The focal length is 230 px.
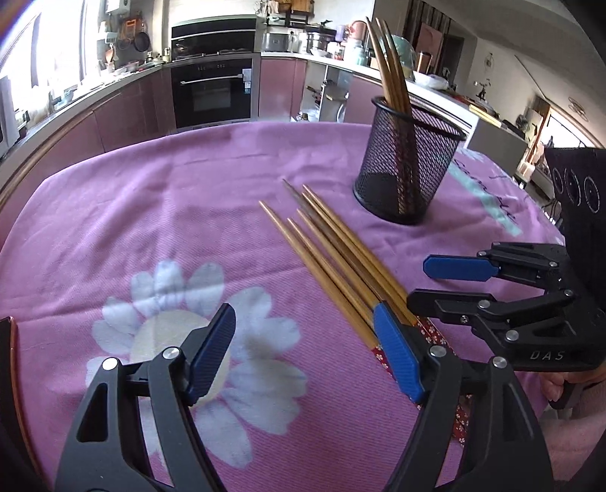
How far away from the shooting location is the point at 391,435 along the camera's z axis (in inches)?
3.31

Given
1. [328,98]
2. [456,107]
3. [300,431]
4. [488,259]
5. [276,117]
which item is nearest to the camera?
[300,431]

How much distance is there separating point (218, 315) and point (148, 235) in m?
0.10

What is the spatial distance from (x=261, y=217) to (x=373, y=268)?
0.303ft

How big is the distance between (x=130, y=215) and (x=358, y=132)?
1.015 feet

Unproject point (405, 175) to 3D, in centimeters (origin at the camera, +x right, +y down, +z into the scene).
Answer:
(8.1, -5.5, 16.7)

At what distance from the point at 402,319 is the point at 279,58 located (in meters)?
2.28

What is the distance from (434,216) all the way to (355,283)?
0.13m

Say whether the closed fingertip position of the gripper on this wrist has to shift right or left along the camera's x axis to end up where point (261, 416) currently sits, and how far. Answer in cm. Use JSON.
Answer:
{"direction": "left", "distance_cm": 2.0}

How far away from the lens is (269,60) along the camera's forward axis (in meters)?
1.59

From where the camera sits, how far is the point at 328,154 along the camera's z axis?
0.867ft

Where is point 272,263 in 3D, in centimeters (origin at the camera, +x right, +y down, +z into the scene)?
(-2.1, 1.3, 15.2)

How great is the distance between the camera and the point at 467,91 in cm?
272.2

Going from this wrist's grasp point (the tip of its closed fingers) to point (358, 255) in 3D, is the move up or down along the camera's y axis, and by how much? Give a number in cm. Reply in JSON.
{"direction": "up", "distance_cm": 2.7}

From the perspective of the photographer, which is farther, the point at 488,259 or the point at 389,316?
the point at 488,259

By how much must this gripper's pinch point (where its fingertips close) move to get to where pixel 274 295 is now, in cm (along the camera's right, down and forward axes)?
(-1.7, -0.4, 0.6)

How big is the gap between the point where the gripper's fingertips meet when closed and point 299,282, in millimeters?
18

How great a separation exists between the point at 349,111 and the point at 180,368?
1.41m

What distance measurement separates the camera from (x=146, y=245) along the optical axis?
0.482 feet

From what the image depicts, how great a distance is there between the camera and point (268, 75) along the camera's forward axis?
1.71 m

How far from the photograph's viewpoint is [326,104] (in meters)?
1.47

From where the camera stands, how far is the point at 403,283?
0.15 metres

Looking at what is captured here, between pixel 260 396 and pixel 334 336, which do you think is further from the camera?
pixel 334 336

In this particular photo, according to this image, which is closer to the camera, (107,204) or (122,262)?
(122,262)

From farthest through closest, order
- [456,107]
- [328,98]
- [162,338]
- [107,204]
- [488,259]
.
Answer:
[328,98] > [456,107] > [107,204] > [488,259] > [162,338]

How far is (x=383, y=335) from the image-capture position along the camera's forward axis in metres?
0.10

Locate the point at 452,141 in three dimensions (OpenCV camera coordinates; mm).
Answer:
(110, -76, 135)
